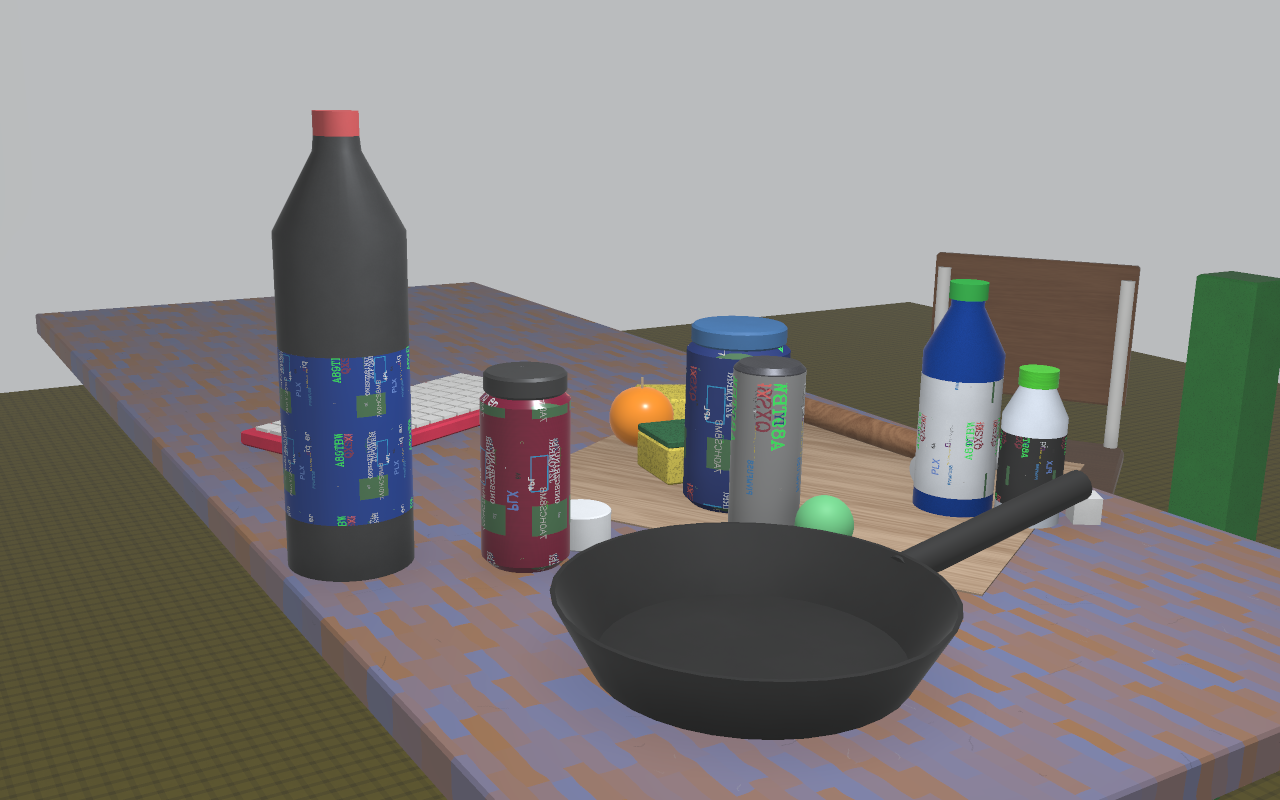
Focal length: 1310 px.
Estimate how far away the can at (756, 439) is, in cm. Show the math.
Physical size ≈ 5.1 cm
Edges: (731, 438), (802, 441)
Apparent size = √((802 - 731)² + (441 - 438)²) = 71 px
Distance = focal length · physical size / apparent size = 1310 · 5.1 / 71 = 94.1 cm
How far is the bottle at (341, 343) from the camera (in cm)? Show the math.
Physical size ≈ 31.2 cm
Edges: (335, 110), (348, 581)
Apparent size = √((348 - 335)² + (581 - 110)²) = 471 px
Distance = focal length · physical size / apparent size = 1310 · 31.2 / 471 = 86.8 cm
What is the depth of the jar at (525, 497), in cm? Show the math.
Physical size ≈ 14.5 cm
Edges: (525, 362), (525, 572)
Apparent size = 572 - 362 = 210 px
Distance = focal length · physical size / apparent size = 1310 · 14.5 / 210 = 90.5 cm
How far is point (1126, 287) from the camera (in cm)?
272.2
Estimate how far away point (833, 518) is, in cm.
93.1
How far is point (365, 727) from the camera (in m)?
2.500
